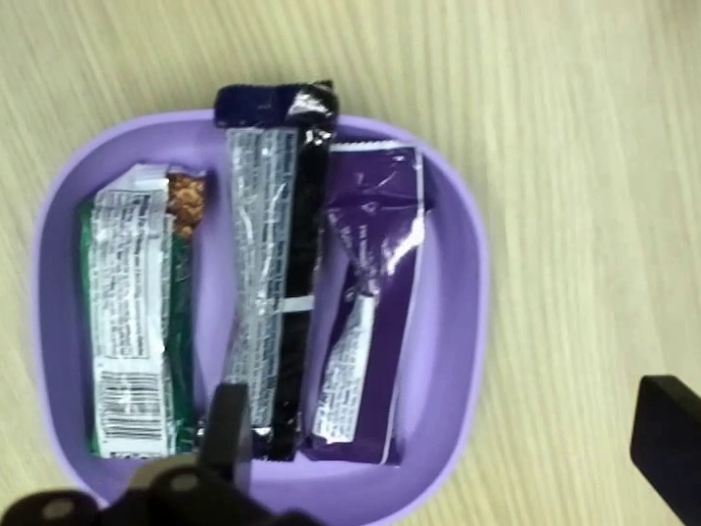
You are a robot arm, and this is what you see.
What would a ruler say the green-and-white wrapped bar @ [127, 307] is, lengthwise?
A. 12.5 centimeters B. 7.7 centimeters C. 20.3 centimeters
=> A. 12.5 centimeters
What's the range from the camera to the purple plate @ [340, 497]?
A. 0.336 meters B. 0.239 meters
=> A. 0.336 meters
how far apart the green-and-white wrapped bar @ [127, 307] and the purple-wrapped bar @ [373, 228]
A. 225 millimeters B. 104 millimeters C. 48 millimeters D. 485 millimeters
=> B. 104 millimeters
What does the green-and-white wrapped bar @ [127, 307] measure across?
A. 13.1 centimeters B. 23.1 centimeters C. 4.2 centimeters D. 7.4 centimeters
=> C. 4.2 centimeters
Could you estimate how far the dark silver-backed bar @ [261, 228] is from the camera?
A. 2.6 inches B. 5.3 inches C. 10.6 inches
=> C. 10.6 inches
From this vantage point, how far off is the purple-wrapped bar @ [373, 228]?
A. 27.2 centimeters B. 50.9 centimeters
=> A. 27.2 centimeters
